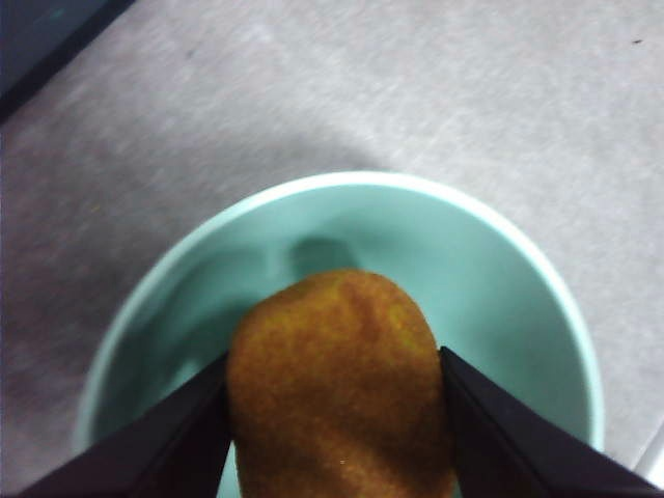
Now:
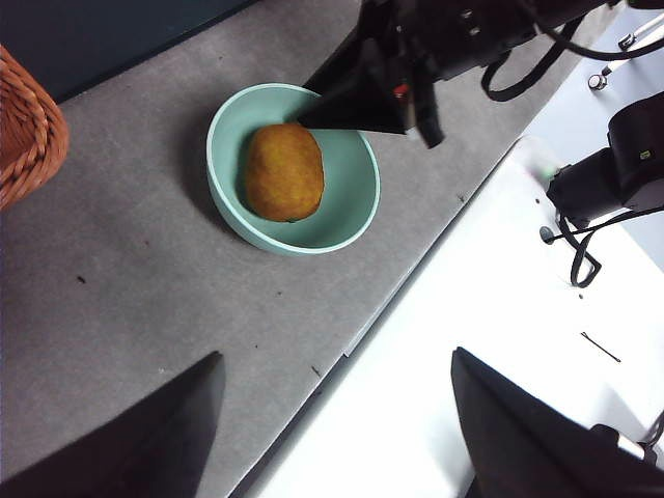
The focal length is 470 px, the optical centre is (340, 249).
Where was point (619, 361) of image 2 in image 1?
out of view
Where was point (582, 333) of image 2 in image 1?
out of view
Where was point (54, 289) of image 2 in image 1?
out of view
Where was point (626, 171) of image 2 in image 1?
out of view
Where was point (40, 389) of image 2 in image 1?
out of view
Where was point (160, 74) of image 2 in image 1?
[52, 137]
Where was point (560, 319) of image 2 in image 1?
out of view
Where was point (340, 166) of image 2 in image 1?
[480, 308]
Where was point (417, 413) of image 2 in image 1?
out of view
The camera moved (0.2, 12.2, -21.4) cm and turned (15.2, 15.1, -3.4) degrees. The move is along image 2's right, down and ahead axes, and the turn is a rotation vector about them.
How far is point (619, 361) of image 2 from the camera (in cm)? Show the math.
Match in image 1: out of view, so can't triangulate
Estimated depth ≈ 47.2 cm
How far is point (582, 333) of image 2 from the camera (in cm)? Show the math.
Match in image 1: out of view, so can't triangulate
Estimated depth ≈ 45.9 cm
